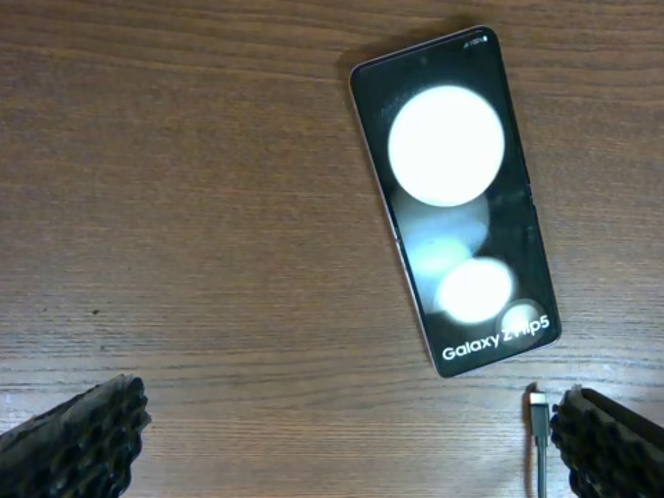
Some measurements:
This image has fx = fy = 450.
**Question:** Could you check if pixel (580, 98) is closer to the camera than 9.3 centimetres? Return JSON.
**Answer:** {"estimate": false}

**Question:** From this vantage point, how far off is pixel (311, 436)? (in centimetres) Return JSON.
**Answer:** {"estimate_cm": 25.0}

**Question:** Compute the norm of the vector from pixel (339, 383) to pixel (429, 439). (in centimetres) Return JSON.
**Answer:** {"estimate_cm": 6.3}

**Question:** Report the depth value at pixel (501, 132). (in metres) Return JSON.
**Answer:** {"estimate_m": 0.208}

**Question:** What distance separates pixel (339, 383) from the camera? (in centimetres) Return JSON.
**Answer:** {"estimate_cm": 24.4}

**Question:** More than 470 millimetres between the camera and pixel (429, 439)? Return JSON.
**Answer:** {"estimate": false}

